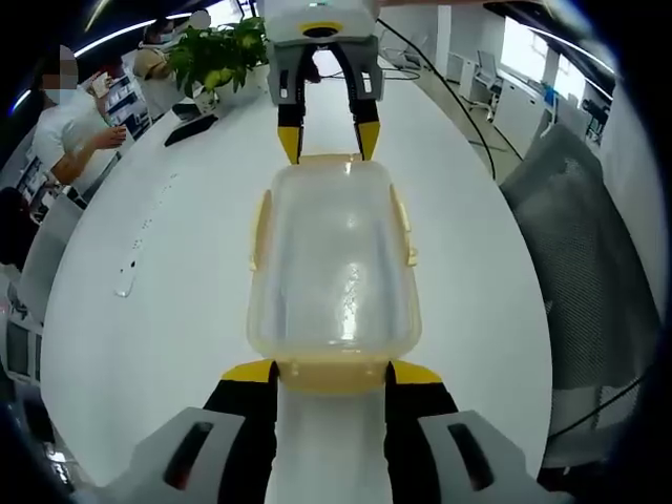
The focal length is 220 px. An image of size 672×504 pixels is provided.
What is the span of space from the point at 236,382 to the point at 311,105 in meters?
0.553

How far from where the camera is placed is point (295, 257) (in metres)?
0.195

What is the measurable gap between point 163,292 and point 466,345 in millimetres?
352

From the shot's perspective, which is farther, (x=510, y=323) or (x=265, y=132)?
(x=265, y=132)

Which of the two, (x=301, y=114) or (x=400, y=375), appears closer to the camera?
(x=400, y=375)

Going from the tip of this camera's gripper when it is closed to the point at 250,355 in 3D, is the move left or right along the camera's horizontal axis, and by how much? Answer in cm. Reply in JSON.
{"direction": "left", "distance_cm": 7.5}

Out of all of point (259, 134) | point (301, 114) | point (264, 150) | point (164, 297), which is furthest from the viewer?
point (259, 134)

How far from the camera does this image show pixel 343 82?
53.9 cm

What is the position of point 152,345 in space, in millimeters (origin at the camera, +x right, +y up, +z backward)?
(-218, -104, -188)

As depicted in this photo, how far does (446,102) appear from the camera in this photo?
90.08 inches

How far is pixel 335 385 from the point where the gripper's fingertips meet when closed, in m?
0.025

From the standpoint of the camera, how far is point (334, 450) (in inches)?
5.46

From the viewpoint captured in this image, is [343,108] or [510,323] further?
[343,108]

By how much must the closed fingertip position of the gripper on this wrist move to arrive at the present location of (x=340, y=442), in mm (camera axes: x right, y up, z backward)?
(10, -106, -19)

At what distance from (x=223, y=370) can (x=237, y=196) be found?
0.228m

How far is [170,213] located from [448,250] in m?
0.410

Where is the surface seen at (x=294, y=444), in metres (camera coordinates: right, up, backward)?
(-0.033, -0.161, -0.143)

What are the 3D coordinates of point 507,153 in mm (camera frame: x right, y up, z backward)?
(1932, 1173, -1661)

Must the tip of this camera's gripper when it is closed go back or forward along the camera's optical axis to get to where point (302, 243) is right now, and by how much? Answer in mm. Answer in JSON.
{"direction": "forward", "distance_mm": 74}

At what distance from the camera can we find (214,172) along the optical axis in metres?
0.329

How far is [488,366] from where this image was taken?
0.160 meters

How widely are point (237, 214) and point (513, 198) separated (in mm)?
423

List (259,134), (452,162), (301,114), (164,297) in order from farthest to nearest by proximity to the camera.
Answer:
(259,134) > (452,162) > (164,297) > (301,114)

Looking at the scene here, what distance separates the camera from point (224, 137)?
15.73 inches

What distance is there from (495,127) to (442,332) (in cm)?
324.8

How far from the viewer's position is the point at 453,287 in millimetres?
205

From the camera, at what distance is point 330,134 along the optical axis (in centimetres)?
35.3
